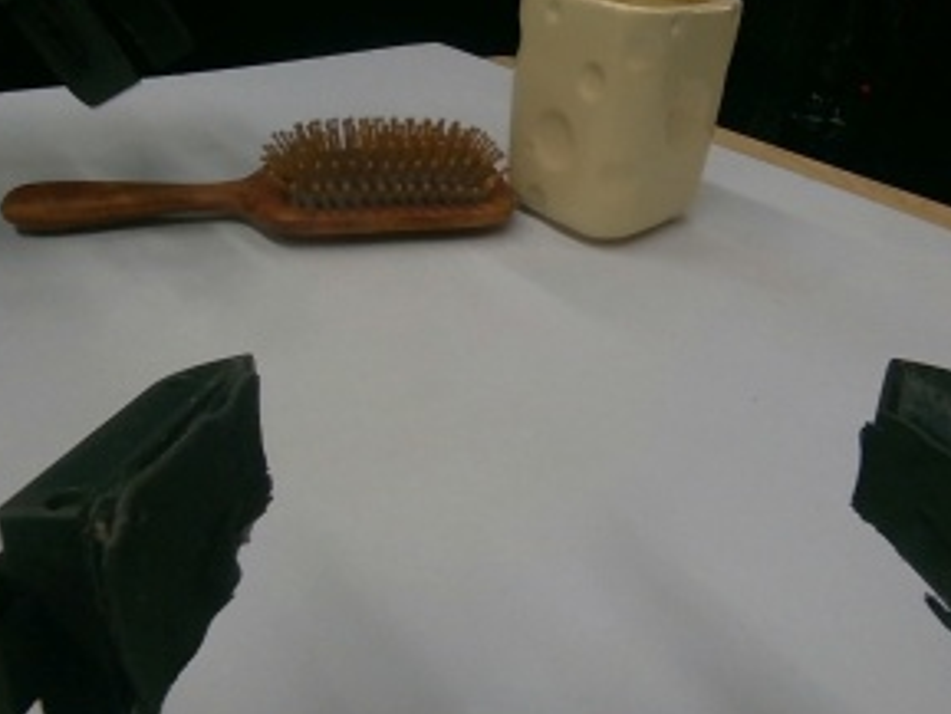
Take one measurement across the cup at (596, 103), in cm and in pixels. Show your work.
Real size ≈ 10.0 cm
Endpoints: (515, 87), (715, 127)
Size in the image = √((715 - 515)² + (127 - 87)²) = 204 px
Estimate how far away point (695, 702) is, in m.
0.168
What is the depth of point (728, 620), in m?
0.187
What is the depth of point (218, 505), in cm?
8.0
